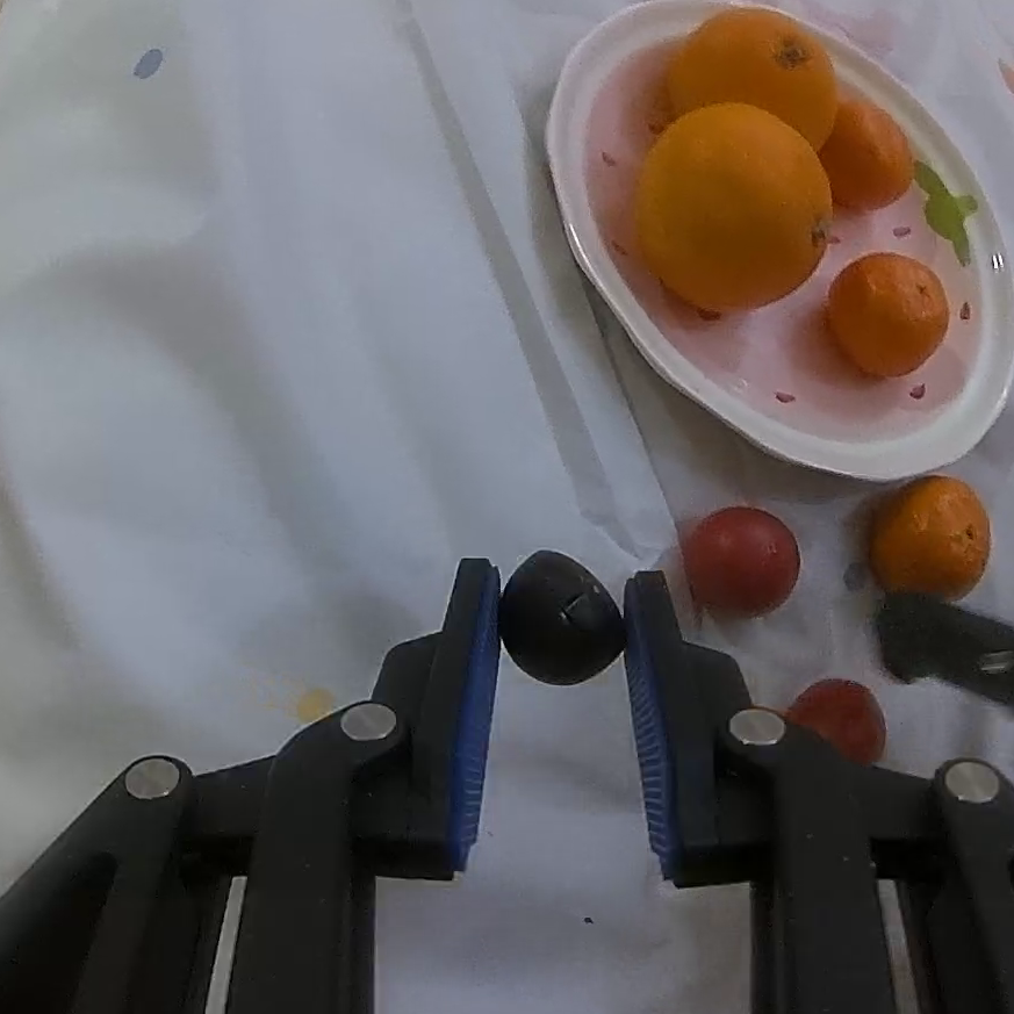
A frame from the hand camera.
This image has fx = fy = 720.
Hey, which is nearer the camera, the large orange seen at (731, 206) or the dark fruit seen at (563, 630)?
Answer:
The dark fruit
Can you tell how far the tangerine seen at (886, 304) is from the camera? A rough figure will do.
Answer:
Roughly 21 cm
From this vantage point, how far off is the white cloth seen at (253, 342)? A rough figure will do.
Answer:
Roughly 16 cm
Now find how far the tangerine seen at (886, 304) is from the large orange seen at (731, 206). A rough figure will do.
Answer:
Roughly 7 cm
